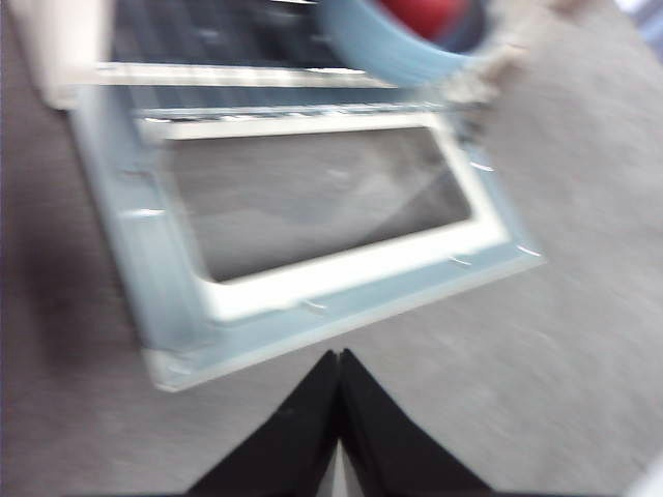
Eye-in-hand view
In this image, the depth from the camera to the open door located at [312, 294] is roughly 30.8 centimetres.
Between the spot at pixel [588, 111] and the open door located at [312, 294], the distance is 51.6 centimetres.
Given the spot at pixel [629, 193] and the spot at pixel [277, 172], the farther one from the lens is the spot at pixel [629, 193].
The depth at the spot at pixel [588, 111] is 62.5 centimetres.
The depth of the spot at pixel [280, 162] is 34.6 centimetres.
